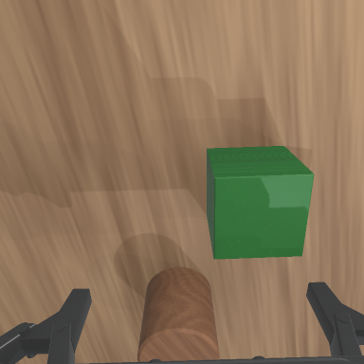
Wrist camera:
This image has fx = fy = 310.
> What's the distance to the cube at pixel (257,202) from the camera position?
Somewhere near 140 millimetres.
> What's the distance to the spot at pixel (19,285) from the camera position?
Somewhere near 214 millimetres.
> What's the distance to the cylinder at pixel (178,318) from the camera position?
Somewhere near 168 millimetres.
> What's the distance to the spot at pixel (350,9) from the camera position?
Somewhere near 148 millimetres.
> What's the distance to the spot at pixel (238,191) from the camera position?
Somewhere near 137 millimetres.
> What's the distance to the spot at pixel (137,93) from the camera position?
Somewhere near 163 millimetres.
